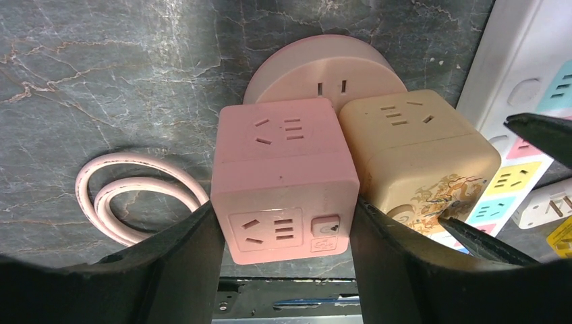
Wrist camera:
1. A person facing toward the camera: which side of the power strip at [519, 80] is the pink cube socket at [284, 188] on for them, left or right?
right
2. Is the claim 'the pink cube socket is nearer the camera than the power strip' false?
no
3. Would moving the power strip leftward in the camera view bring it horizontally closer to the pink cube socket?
yes
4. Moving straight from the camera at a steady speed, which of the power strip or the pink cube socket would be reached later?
the power strip
